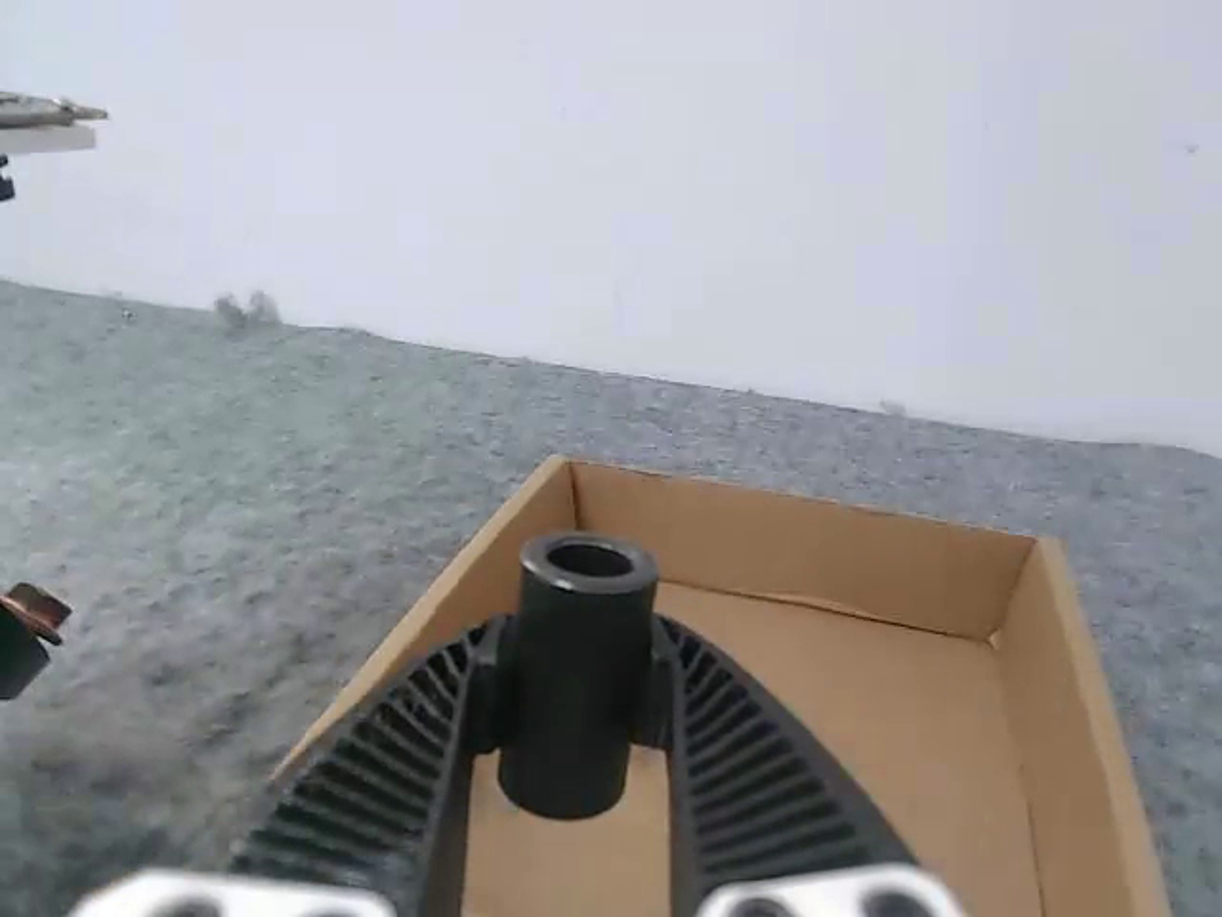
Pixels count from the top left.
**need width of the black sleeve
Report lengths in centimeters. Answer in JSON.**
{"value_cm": 1.8}

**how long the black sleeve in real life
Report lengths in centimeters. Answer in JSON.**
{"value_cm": 3.8}

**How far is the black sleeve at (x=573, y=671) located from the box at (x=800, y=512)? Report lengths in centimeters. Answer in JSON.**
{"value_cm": 16.8}

